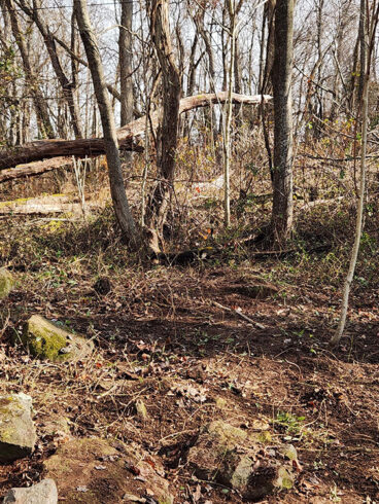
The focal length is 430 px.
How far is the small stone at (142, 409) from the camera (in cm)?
306.0
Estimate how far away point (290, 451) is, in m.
2.693
